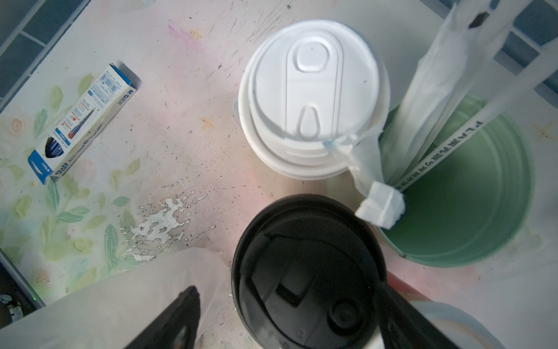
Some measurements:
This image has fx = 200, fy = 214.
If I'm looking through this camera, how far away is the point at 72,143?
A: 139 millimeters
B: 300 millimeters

B

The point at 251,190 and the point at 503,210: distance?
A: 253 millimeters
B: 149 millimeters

A

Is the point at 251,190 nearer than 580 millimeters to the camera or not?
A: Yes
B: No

A

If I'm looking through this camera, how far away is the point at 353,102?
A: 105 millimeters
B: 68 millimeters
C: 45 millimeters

A

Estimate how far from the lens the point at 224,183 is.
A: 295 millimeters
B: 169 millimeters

A

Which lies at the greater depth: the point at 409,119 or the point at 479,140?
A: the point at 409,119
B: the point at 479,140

B

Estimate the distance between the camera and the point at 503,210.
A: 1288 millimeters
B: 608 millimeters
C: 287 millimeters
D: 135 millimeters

D

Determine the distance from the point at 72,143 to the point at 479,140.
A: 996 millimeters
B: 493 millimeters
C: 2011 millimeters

B

